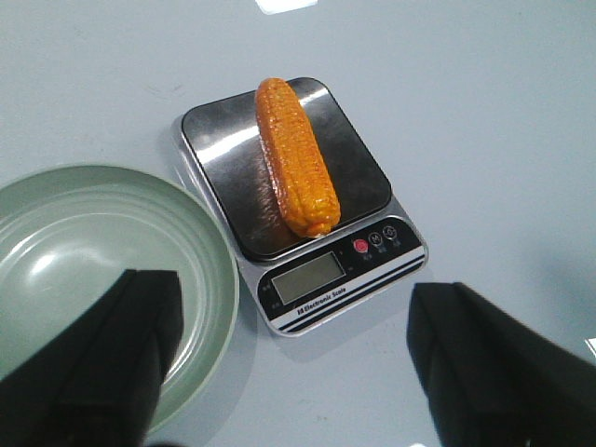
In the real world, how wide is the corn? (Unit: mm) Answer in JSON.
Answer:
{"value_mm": 40}
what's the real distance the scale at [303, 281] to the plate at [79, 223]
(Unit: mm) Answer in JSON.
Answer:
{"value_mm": 169}
